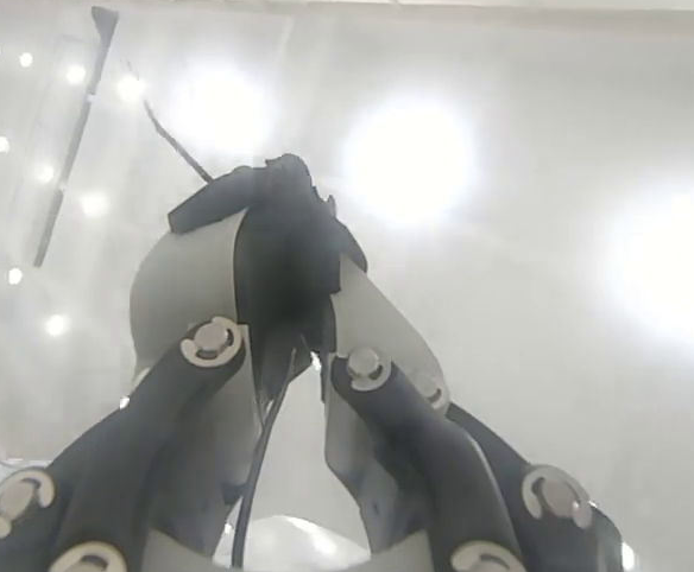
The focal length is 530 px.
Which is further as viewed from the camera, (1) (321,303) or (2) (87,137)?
(2) (87,137)

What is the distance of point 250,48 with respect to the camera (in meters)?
6.065

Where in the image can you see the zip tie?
(176, 144)

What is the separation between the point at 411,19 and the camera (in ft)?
17.126

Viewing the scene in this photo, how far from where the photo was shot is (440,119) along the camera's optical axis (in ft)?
16.938

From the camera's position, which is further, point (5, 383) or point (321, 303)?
point (5, 383)

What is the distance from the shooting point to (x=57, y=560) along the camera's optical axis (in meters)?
0.063

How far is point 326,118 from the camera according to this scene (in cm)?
567.7

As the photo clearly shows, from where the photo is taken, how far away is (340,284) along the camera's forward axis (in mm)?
111

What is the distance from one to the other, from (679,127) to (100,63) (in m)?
6.368

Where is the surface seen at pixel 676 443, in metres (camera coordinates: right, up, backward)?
(2.543, -1.174, -4.578)

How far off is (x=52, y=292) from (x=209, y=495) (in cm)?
741.9

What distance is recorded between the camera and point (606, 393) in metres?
4.776

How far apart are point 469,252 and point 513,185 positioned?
0.730m

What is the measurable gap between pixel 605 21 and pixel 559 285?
2.293 m

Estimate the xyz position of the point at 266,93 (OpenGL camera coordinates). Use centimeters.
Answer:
(-97.9, 234.4, -602.1)

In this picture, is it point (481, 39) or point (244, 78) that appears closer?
point (481, 39)

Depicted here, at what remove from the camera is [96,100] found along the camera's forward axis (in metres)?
6.361
